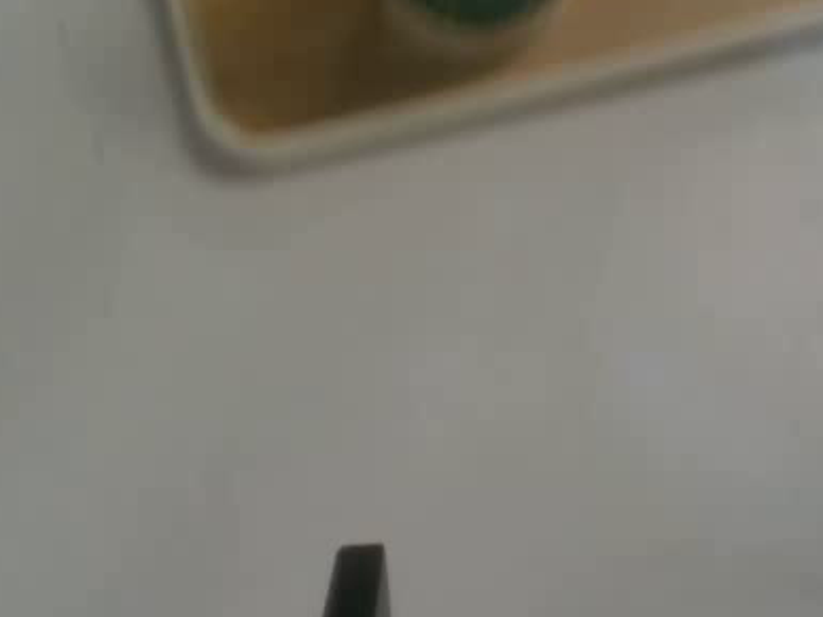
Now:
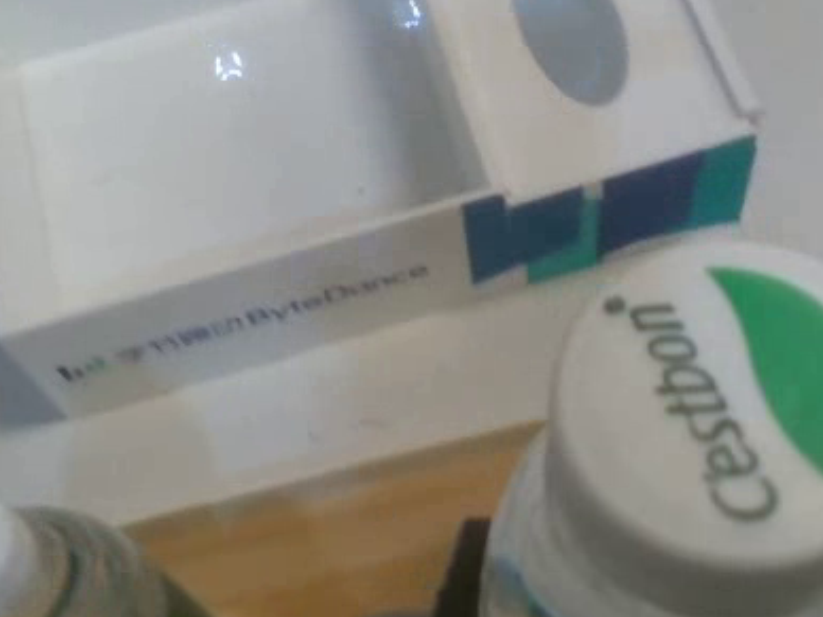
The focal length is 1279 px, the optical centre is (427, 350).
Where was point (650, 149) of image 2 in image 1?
out of view
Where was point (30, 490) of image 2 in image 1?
out of view
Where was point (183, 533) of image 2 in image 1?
out of view
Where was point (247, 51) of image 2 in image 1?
out of view
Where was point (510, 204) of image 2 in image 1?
out of view
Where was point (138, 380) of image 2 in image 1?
out of view
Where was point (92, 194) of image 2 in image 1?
out of view
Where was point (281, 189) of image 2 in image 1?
out of view
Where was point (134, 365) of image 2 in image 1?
out of view
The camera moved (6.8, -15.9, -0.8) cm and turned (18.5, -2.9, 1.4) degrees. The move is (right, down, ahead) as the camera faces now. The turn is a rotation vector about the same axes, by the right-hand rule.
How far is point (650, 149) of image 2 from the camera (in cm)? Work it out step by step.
Same point in image 1: out of view, so can't triangulate
Estimated depth ≈ 51.0 cm
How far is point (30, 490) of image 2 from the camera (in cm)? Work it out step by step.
Same point in image 1: out of view, so can't triangulate
Estimated depth ≈ 52.9 cm
